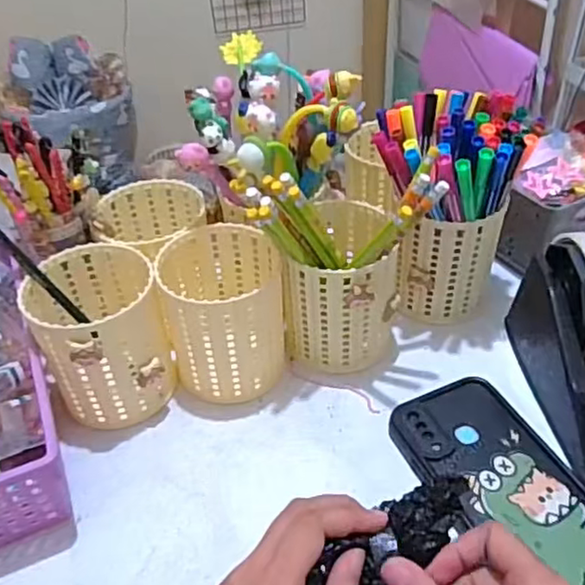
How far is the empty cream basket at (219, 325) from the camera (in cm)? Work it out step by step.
Edges: (219, 223), (219, 404)
Physical size ≈ 13.0 cm
Size in the image = 404 - 223 = 181 px
Focal length ≈ 640 px
Depth = focal length * physical size / size in the image = 640 * 13.0 / 181 = 46.0 cm
